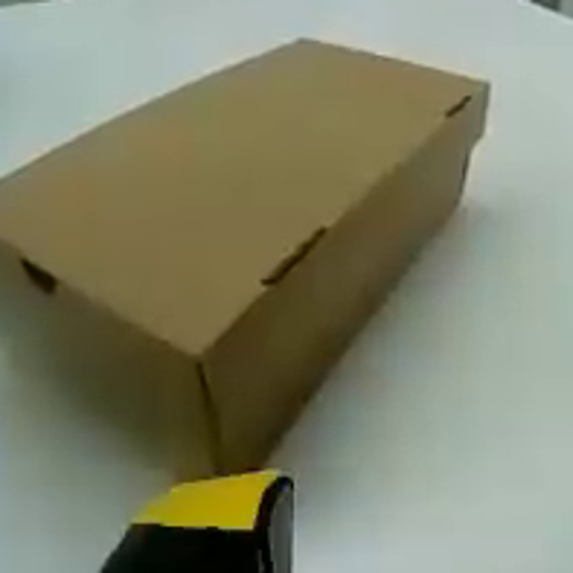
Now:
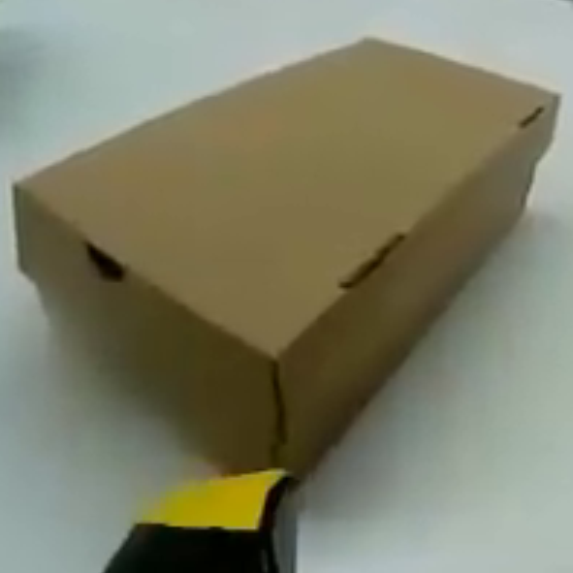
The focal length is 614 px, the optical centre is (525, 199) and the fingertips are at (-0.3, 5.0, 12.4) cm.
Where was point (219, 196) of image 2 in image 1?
[147, 203]
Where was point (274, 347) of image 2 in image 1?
[198, 347]
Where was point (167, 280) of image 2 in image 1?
[95, 288]
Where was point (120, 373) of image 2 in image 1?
[69, 386]
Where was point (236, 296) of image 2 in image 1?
[163, 299]
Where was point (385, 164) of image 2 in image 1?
[310, 160]
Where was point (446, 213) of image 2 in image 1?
[374, 205]
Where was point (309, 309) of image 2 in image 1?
[232, 308]
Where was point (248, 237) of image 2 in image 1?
[174, 241]
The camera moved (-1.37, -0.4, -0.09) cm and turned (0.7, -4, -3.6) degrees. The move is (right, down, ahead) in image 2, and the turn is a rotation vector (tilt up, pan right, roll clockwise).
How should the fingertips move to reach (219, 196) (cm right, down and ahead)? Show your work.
In image 1: (147, 203)
Lens distortion: too large to triangulate
Depth ≈ 22.4 cm
Right of the camera ≈ -12.2 cm
Down from the camera ≈ -0.1 cm
From the fingertips = (right, down, depth) − fingertips = (-12.2, -0.1, 22.4) − (-0.3, 5.0, 12.4) = (-11.9, -5.1, 10.0) cm
Between the fingers? no
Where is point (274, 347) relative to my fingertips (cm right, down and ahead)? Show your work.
In image 1: (198, 347)
Lens distortion: too large to triangulate
Depth ≈ 16.5 cm
Right of the camera ≈ -7.3 cm
Down from the camera ≈ 4.3 cm
From the fingertips = (right, down, depth) − fingertips = (-7.3, 4.3, 16.5) − (-0.3, 5.0, 12.4) = (-7.0, -0.7, 4.1) cm
Between the fingers? no
